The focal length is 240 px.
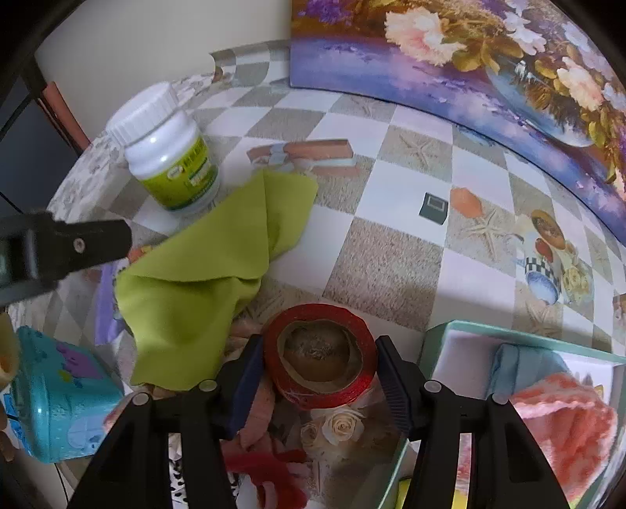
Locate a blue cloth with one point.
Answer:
(520, 368)

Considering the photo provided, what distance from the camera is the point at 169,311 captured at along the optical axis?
0.112m

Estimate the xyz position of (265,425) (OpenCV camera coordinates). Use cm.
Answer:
(-2.6, 7.5, 10.1)

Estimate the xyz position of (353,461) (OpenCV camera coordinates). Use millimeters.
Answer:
(21, 105, 105)

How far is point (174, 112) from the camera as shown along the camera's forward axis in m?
0.103

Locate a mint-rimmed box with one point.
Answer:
[527, 338]

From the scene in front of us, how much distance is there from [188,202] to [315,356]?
0.460ft

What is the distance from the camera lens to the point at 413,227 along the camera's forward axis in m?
0.154

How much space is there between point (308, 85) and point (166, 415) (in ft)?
1.095

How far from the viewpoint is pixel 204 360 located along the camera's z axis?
10.3cm

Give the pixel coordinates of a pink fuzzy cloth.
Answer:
(567,423)

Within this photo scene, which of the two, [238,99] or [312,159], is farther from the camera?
[238,99]

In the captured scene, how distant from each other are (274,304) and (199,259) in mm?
52

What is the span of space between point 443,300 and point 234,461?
0.146m

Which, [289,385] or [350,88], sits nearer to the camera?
[289,385]

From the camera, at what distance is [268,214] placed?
157mm

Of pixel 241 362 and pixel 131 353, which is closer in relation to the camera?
pixel 241 362

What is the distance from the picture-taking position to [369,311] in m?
0.137

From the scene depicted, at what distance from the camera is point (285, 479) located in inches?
3.22

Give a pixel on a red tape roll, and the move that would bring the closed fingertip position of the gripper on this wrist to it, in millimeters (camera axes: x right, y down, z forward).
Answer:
(321, 356), offset (1, 9, 0)

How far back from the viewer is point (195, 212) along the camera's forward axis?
0.559ft
